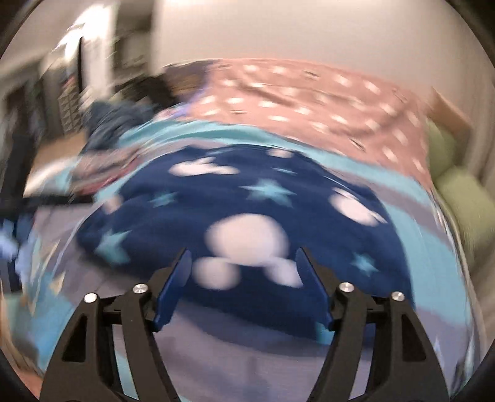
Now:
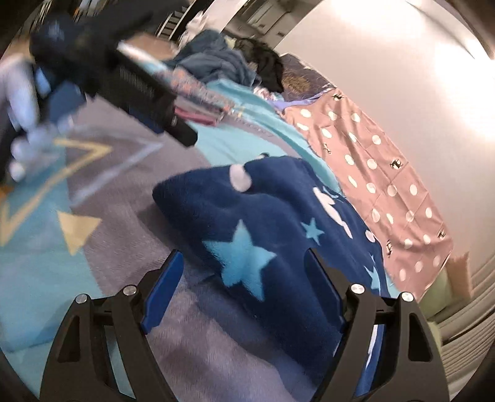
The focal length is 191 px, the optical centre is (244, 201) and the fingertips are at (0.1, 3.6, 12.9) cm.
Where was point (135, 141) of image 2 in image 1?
[69, 227]
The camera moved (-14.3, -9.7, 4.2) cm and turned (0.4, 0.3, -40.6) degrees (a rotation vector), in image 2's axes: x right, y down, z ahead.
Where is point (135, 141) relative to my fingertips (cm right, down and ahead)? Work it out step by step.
Same point in image 1: (69, 227)
Lens distortion: too large to triangulate
Depth ≈ 18.0 cm
Right of the camera ≈ -12.2 cm
Down from the camera ≈ -6.6 cm
Offset = (right, down, depth) - fingertips = (-12.2, -6.6, 18.0) - (0.1, 3.6, 12.9) = (-12.3, -10.2, 5.1) cm
Between the fingers? no
